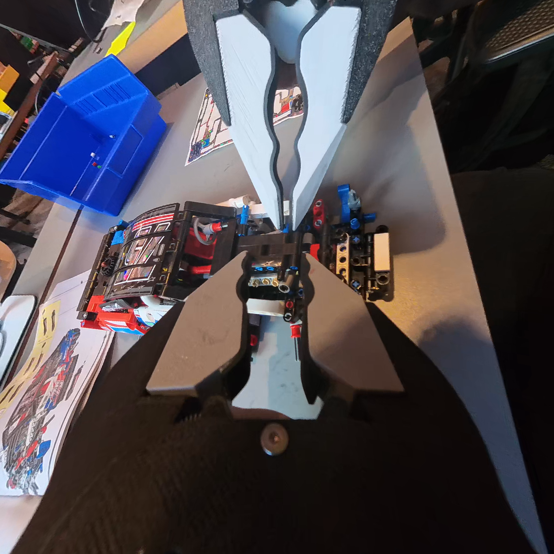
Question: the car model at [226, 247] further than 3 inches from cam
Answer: Yes.

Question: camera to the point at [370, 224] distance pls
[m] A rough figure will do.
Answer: 0.17 metres.

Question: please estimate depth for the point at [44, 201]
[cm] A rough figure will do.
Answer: 265 centimetres from the camera.

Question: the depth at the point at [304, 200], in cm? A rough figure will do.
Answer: Around 14 centimetres.

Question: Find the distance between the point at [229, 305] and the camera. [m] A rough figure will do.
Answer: Approximately 0.09 metres.

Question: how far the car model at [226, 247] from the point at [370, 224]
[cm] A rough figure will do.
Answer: Estimated: 11 centimetres.

